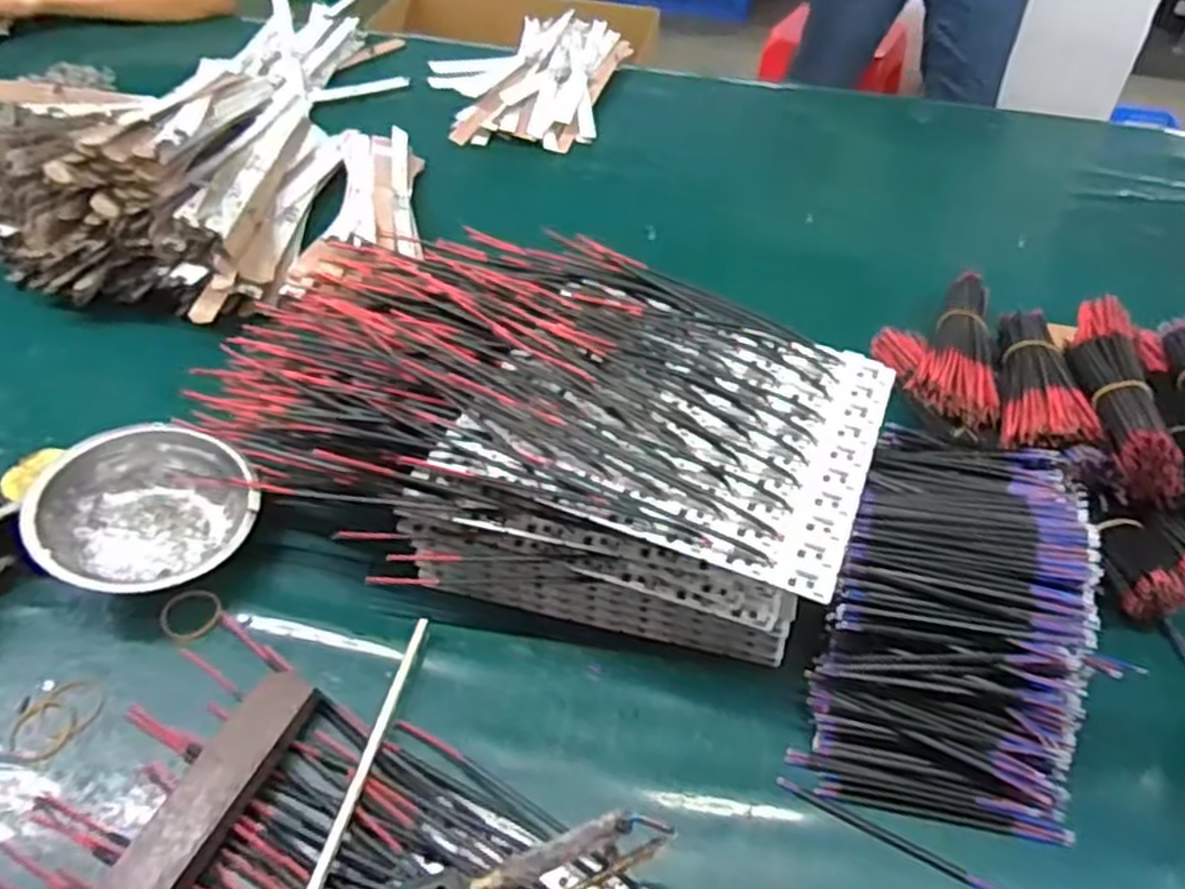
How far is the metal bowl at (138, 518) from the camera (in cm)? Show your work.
Opposite edges: (17, 508), (260, 508)
Physical size: about 16.1 cm
Size in pixels = 260 - 17 = 243 px
Focal length: about 840 px
Distance = focal length * physical size / size in pixels = 840 * 16.1 / 243 = 55.7 cm
